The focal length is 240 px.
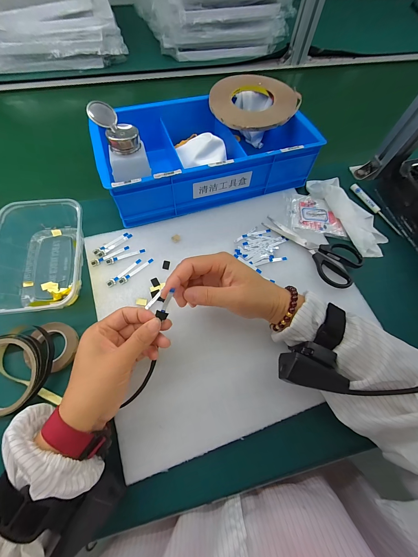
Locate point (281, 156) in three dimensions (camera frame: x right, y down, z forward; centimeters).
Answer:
(11.5, -19.3, 37.7)

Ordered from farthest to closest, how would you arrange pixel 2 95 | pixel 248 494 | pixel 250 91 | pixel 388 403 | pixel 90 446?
pixel 2 95 → pixel 250 91 → pixel 248 494 → pixel 388 403 → pixel 90 446

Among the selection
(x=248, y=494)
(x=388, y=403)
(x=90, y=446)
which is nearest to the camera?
(x=90, y=446)

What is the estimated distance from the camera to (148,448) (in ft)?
0.899

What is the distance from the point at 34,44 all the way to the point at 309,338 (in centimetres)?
83.0

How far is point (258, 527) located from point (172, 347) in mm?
199

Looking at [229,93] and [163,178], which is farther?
[229,93]

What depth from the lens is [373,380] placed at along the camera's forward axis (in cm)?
24.4

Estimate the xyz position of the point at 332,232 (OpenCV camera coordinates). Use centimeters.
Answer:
(21.1, -7.9, 41.0)

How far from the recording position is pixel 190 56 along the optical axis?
646 millimetres

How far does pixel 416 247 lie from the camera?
0.405m

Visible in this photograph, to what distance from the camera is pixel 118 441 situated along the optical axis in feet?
0.900

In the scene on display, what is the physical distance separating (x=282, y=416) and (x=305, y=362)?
95 millimetres

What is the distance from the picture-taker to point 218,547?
0.734ft

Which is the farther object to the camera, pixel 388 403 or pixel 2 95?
pixel 2 95

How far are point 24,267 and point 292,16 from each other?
2.941 ft

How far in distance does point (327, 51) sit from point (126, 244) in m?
0.838

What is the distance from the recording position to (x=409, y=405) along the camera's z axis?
0.801ft

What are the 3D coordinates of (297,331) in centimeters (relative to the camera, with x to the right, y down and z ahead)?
(9.8, 5.9, 26.6)

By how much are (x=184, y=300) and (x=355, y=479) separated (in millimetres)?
341

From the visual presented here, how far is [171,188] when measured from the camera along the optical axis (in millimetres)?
357

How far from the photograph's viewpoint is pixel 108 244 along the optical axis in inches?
14.75

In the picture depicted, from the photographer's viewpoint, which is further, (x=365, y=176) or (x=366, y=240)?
(x=365, y=176)
